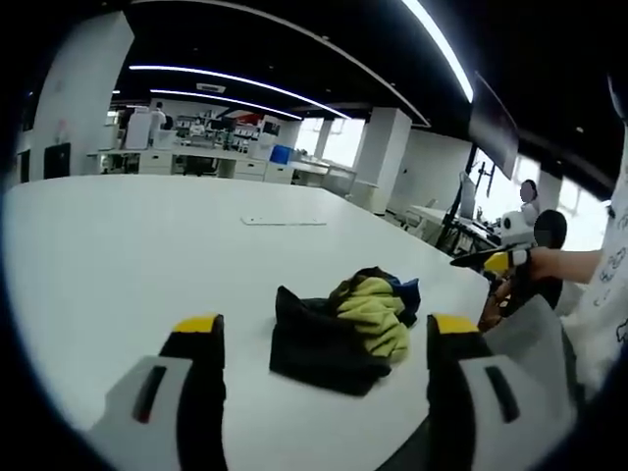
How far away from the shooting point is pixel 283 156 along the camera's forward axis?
2.71 meters

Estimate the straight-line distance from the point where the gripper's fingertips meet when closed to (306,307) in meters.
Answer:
0.14

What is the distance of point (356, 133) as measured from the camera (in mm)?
5452

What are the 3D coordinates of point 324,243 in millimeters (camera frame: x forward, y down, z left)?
(570, 39, -4)

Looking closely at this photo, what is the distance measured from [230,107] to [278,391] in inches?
295.73

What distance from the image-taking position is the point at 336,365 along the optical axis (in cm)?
20.0

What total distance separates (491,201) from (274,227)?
4572 mm

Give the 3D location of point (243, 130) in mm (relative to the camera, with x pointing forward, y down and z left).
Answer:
(5573, -3078, 2469)

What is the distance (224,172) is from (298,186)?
1868 millimetres

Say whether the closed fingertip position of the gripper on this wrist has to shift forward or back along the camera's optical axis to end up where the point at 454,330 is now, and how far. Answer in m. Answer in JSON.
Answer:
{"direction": "back", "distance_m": 0.046}

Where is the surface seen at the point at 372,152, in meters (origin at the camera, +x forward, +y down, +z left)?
(4.462, -1.789, -1.146)

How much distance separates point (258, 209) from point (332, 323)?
539 mm

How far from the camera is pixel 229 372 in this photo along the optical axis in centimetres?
16.7

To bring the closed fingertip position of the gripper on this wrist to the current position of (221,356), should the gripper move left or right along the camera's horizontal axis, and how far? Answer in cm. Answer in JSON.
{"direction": "left", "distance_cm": 4.8}

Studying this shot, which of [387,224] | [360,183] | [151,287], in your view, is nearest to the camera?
[151,287]

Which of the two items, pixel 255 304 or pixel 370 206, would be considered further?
pixel 370 206

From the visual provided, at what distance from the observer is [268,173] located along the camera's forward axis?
2.50 m

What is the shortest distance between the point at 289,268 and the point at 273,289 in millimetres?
85

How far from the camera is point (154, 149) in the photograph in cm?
157.0

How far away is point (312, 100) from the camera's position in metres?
4.99

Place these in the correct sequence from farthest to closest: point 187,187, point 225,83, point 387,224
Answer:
point 225,83 > point 387,224 > point 187,187

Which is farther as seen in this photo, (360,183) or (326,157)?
(326,157)

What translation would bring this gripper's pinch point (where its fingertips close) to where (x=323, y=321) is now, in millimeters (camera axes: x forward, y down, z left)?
(115, 64, -3)

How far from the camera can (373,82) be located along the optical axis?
11.079 ft

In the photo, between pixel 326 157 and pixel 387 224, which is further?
pixel 326 157

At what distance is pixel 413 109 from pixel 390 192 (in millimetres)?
2124

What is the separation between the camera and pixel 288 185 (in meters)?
1.26
